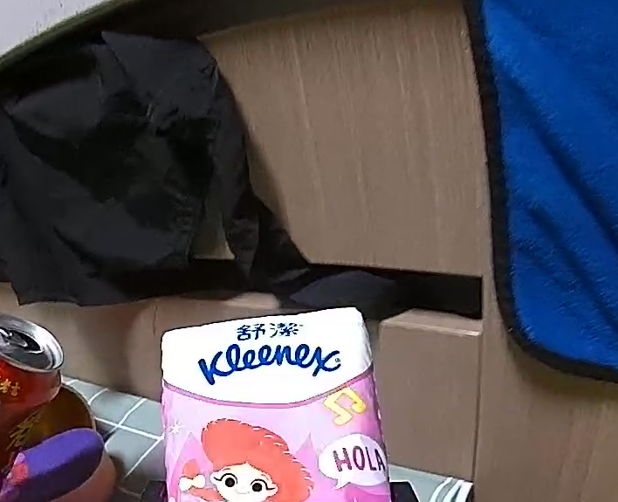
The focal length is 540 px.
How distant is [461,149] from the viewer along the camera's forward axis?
22.5cm

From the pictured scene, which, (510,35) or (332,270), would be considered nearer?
(510,35)

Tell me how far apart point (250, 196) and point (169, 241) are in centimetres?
7.0

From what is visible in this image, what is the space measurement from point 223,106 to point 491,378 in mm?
187

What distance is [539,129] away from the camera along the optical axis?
0.633 feet

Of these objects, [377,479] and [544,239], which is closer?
[377,479]

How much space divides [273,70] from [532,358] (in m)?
0.181

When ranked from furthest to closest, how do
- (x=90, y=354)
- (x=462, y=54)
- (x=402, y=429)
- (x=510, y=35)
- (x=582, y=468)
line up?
(x=90, y=354), (x=402, y=429), (x=582, y=468), (x=462, y=54), (x=510, y=35)

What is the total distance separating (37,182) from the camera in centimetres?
35.1

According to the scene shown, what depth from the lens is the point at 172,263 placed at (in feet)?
1.022

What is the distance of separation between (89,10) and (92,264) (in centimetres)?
17.7

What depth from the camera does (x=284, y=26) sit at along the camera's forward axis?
24.0 centimetres

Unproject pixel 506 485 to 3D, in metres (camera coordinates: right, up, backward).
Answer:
(0.115, -0.128, -0.269)

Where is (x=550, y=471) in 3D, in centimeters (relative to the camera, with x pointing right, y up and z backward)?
(13.4, -11.3, -25.3)

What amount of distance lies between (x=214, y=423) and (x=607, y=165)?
0.564 feet

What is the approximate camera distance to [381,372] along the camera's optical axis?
0.285 meters

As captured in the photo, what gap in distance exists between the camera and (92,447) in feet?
0.994

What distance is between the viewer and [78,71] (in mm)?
296

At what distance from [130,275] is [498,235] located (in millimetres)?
241

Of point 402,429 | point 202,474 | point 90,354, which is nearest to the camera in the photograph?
point 202,474

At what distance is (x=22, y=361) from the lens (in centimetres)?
20.8

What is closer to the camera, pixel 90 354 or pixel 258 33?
pixel 258 33

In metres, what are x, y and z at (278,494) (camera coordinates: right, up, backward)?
(-0.005, -0.045, -0.093)
